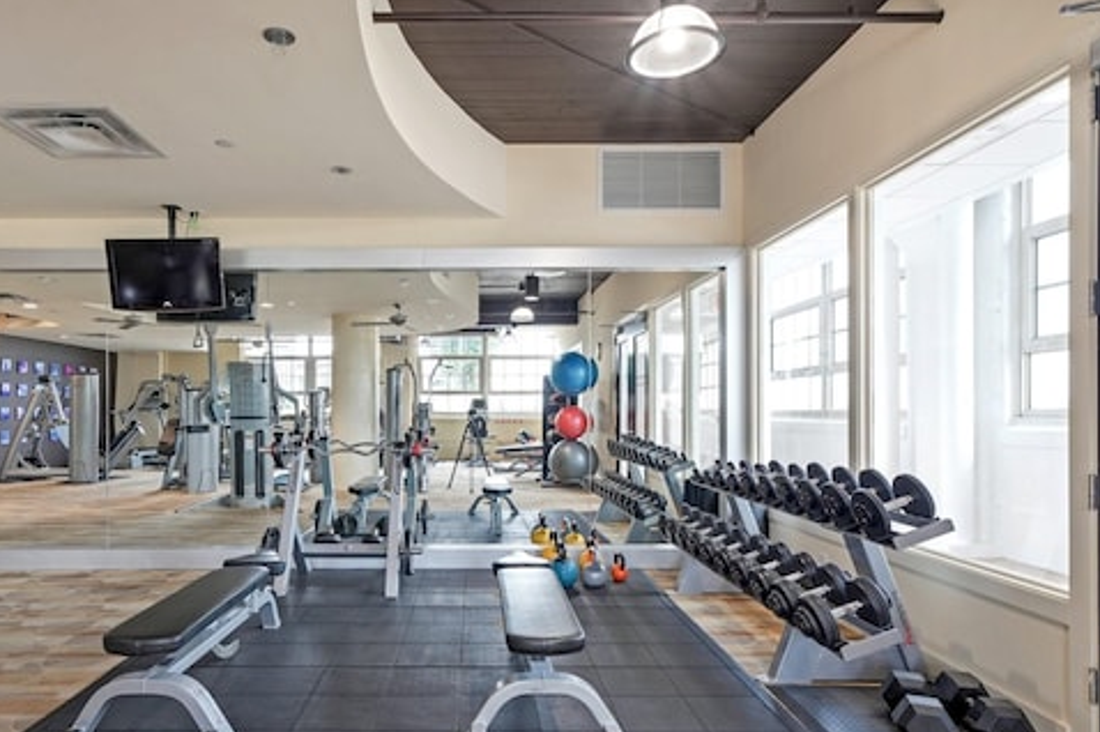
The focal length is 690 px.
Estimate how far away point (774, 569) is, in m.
3.00
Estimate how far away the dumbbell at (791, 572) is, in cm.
290.1
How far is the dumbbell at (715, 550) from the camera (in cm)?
343.4
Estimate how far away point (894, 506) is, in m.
2.57
